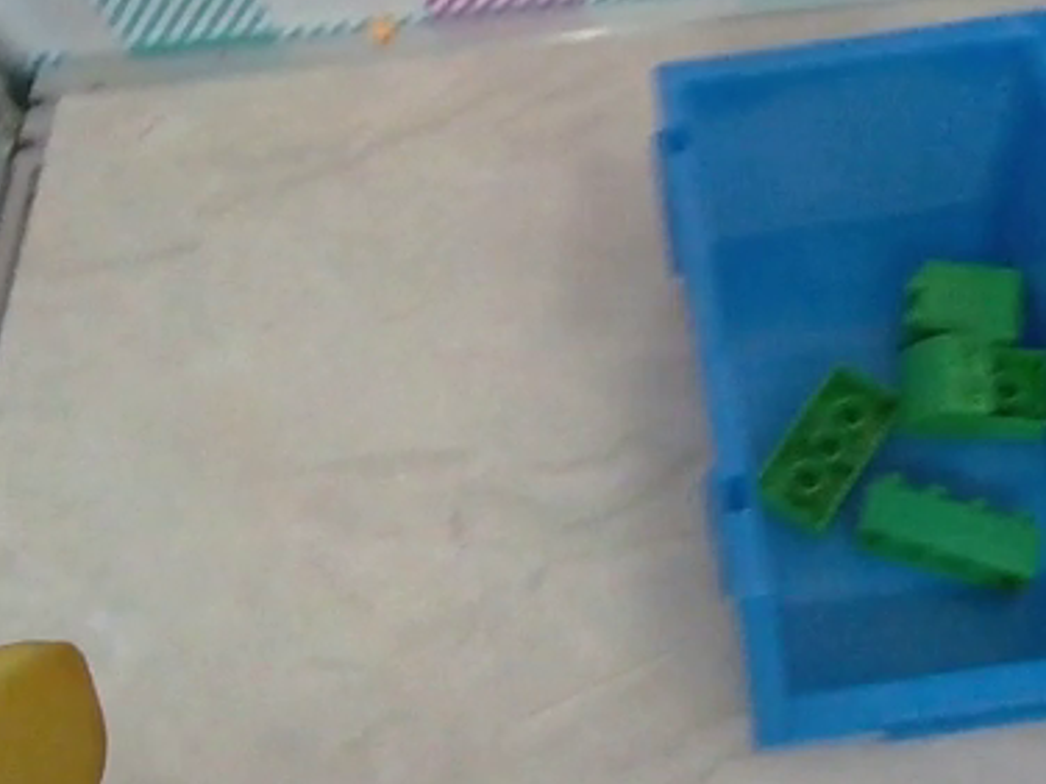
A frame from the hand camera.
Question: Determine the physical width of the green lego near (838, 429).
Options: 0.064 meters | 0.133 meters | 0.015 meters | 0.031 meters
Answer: 0.031 meters

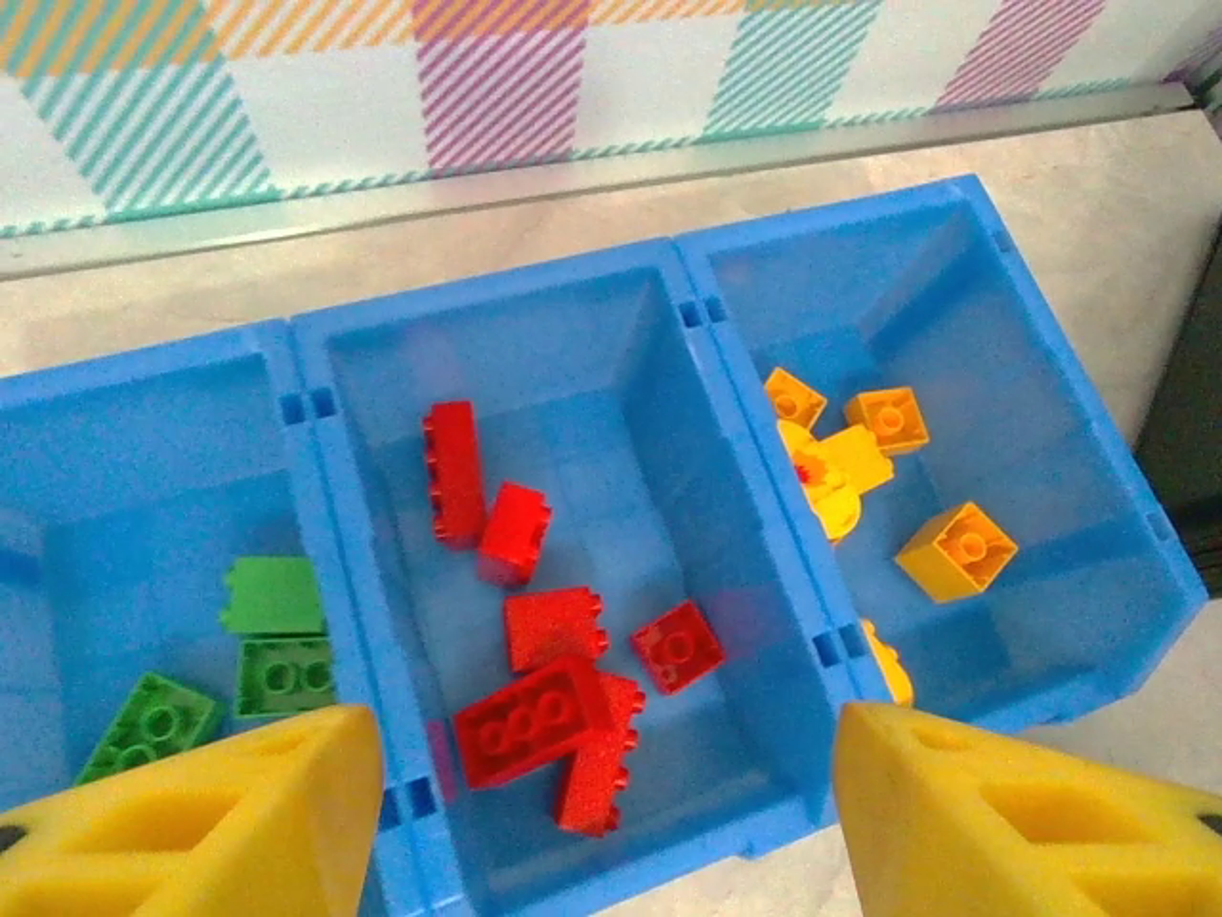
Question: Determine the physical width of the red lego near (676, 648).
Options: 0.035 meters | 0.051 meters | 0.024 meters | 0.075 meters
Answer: 0.035 meters

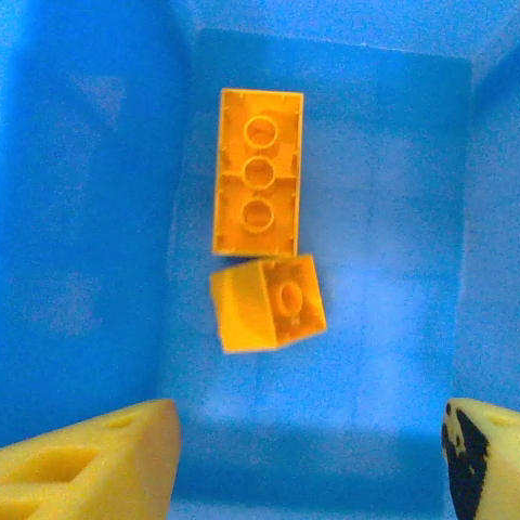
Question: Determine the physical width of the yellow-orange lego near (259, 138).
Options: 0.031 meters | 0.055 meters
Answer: 0.031 meters

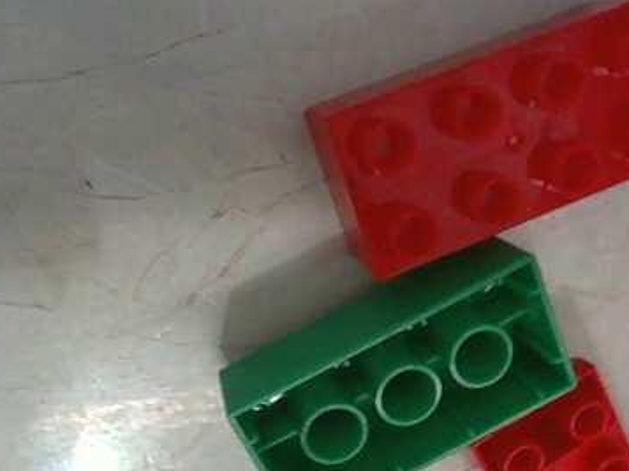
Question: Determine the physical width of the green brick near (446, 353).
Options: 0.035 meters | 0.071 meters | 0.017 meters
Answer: 0.035 meters

